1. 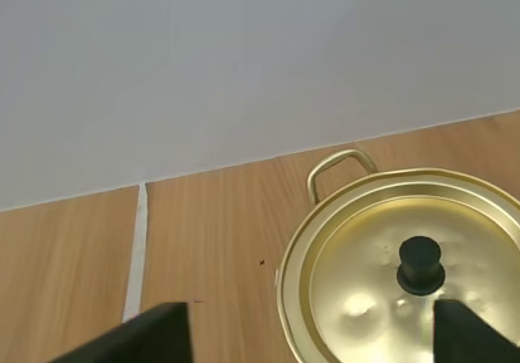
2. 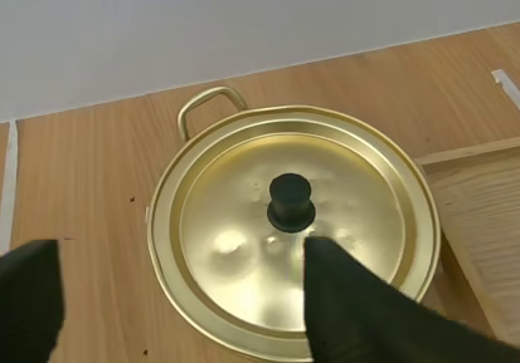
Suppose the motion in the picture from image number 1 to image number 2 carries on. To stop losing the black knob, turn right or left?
left

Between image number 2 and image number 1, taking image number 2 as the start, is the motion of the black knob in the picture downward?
yes

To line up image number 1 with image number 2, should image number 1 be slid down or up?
up

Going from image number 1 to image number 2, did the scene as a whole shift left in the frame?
yes

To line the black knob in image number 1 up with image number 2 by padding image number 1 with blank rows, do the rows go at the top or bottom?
bottom

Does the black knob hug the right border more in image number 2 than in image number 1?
no

